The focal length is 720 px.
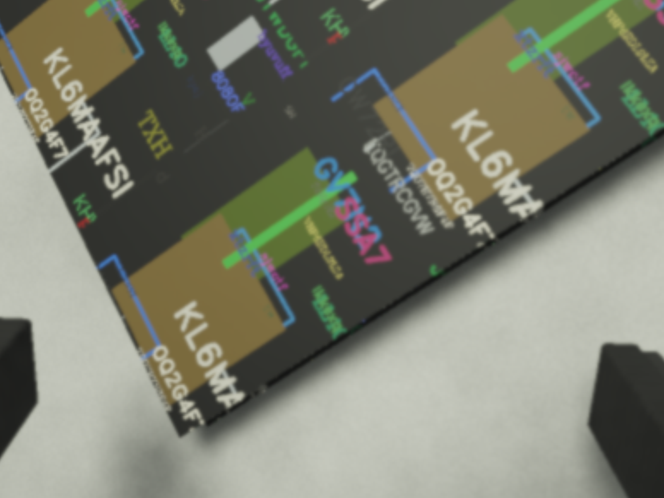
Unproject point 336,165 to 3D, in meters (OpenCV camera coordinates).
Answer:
(0.001, -0.017, 0.149)

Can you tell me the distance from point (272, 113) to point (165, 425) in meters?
0.077

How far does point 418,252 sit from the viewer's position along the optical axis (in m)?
0.143

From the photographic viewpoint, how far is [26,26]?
17.4 centimetres

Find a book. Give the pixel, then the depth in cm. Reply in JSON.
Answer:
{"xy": [409, 33], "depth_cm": 14.5}

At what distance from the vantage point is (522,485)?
148 mm

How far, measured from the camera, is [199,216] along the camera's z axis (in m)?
0.157

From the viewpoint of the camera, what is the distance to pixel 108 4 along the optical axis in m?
0.167

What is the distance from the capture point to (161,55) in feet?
0.533

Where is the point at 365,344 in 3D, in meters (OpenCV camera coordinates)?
(0.007, 0.021, 0.159)

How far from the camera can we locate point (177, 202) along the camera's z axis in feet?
0.522

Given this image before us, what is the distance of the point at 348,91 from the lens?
0.488ft
